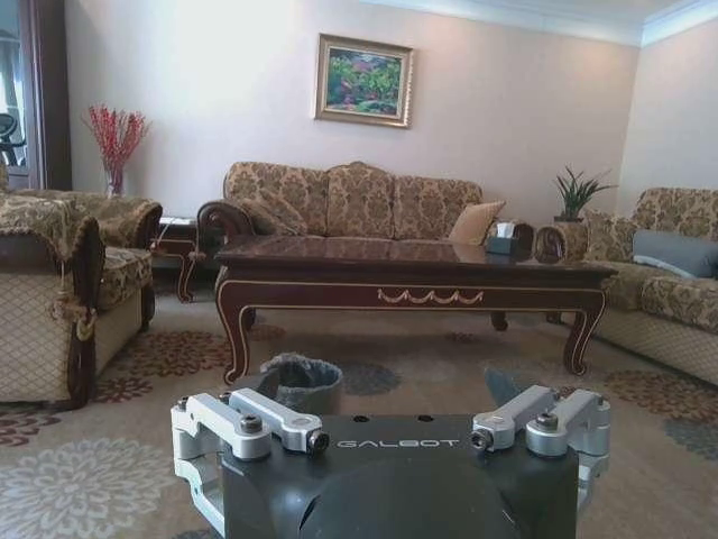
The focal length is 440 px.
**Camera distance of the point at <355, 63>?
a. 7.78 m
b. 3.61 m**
b

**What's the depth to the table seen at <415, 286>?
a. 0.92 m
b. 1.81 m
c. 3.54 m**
b

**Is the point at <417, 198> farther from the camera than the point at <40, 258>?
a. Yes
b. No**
a

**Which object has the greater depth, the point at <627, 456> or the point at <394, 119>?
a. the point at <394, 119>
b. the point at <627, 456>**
a

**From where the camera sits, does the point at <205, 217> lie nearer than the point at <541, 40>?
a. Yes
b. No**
a

